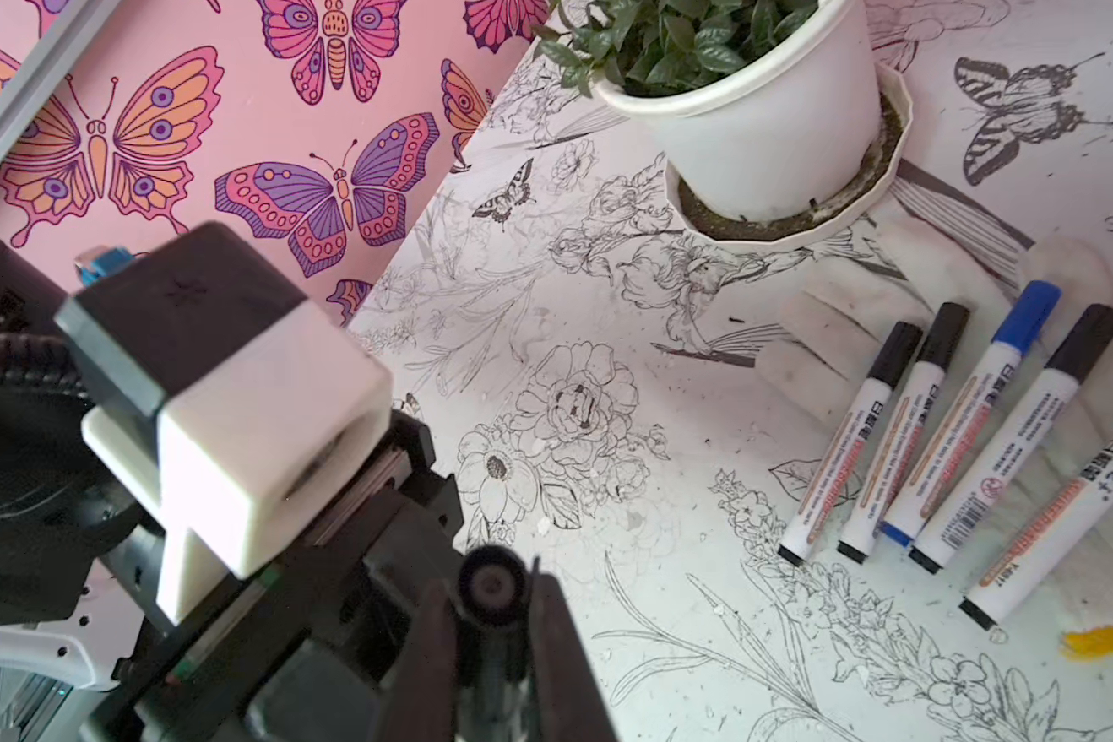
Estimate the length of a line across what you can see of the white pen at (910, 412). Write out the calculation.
Actual span: about 13.6 cm
Opposite edges: (850, 557), (956, 303)
Span in the image = sqrt((956 - 850)^2 + (557 - 303)^2) = 275 px
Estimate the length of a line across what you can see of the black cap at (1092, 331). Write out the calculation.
Actual span: about 3.4 cm
Opposite edges: (1064, 372), (1111, 307)
Span in the image = sqrt((1111 - 1064)^2 + (372 - 307)^2) = 80 px
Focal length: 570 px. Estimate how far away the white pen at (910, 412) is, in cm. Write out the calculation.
Depth = focal length * actual span / span in the image = 570 * 13.6 / 275 = 28.2 cm
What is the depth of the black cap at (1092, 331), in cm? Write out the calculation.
Depth = focal length * actual span / span in the image = 570 * 3.4 / 80 = 24.2 cm
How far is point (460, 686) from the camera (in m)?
0.084
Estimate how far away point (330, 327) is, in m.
0.095
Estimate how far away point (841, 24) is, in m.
0.299
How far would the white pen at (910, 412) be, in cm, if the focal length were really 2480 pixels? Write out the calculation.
Depth = focal length * actual span / span in the image = 2480 * 13.6 / 275 = 122.6 cm
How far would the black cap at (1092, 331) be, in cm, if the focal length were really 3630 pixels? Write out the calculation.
Depth = focal length * actual span / span in the image = 3630 * 3.4 / 80 = 154.3 cm
